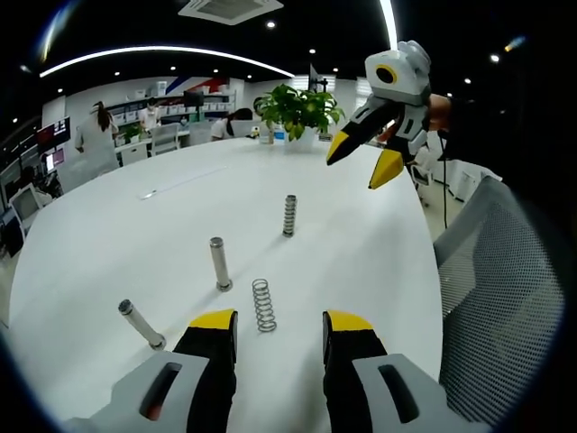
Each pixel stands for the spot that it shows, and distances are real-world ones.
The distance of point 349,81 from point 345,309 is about 6155 millimetres.
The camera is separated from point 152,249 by 218 millimetres.
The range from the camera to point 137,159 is 1980 millimetres.
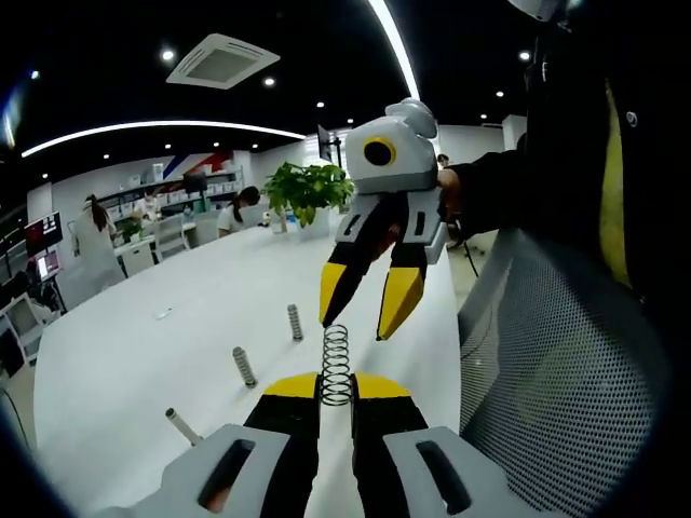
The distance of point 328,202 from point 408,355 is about 763 millimetres.
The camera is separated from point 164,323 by 378 millimetres.
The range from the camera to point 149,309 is 436 millimetres.
